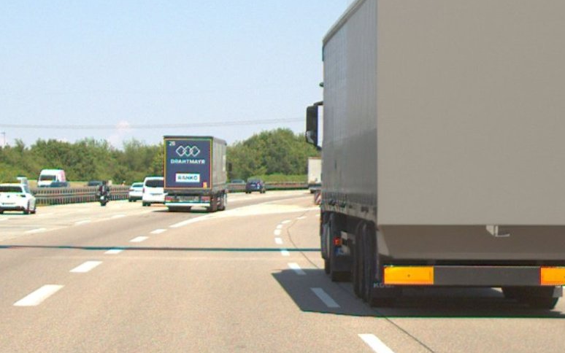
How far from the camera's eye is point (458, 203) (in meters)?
27.9

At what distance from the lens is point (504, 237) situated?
103 feet

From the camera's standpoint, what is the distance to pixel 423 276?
28049 mm

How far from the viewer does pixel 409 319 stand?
28.2 metres

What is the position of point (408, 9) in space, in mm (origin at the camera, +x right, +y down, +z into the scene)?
(1387, -1824, 27665)

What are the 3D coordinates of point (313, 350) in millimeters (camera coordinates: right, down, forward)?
(288, 1607, 23282)

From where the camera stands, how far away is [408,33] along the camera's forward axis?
27.8 meters

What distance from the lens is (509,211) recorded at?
27974mm

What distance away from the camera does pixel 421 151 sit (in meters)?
27.7

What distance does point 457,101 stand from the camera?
2794 cm

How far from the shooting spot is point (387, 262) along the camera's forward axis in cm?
3235
